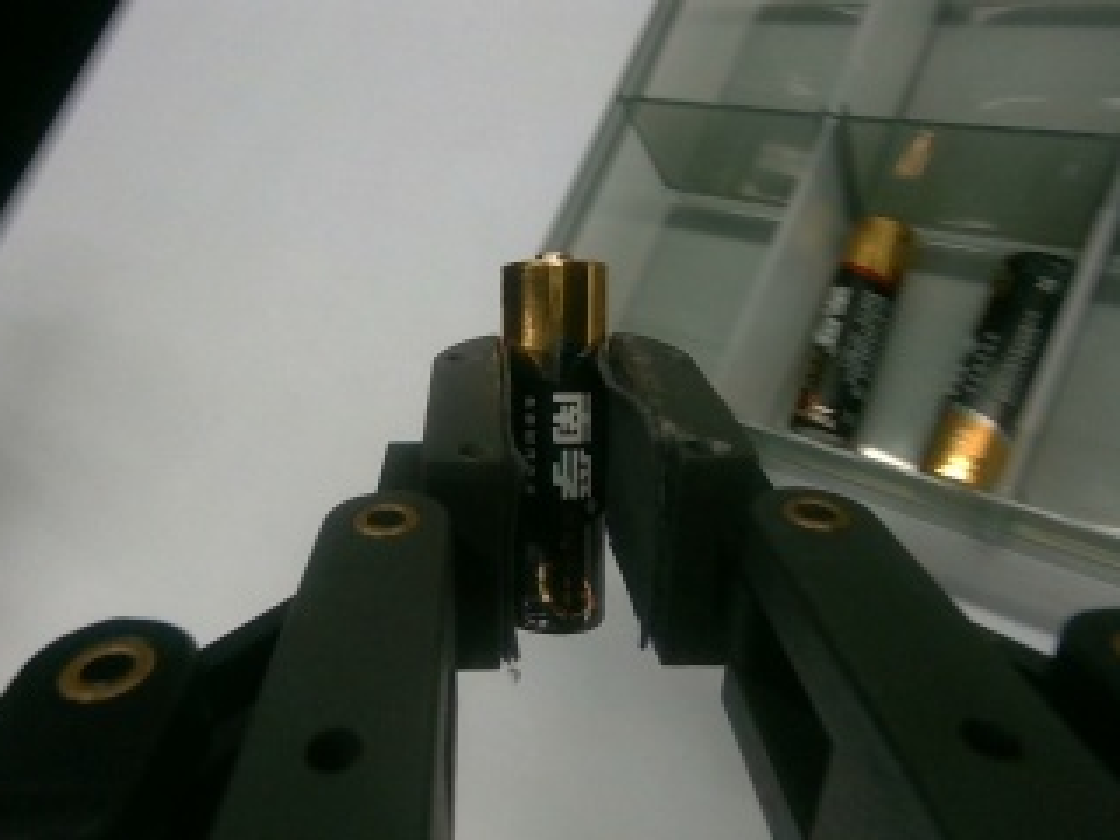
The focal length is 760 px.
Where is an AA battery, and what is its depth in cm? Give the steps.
Pixel: (554, 288)
Edge pixels: (554, 253), (554, 631)
Size in pixels = 631 - 253 = 378 px
Physical size ≈ 5.1 cm
Distance from the camera = focal length · physical size / size in pixels = 760 · 5.1 / 378 = 10.3 cm
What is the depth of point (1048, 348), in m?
0.144
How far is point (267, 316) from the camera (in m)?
0.269
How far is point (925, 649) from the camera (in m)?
0.057
